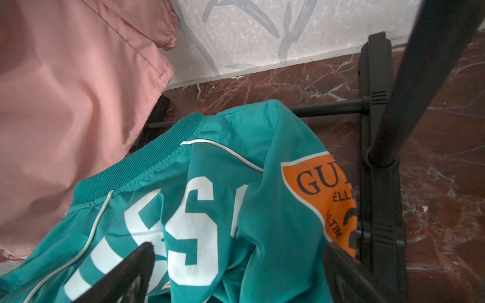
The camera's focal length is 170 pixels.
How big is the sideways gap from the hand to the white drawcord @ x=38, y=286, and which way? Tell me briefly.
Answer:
19.6 cm to the left, approximately.
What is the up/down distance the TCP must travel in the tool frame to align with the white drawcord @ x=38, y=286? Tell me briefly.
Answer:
Estimate: 9.7 cm down.
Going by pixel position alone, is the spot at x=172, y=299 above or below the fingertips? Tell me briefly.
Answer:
In the picture, the spot at x=172, y=299 is below the fingertips.
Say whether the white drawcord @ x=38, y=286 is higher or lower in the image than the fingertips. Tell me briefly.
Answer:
In the image, the white drawcord @ x=38, y=286 appears lower than the fingertips.
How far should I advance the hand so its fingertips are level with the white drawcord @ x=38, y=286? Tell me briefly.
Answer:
Approximately 3.0 cm.
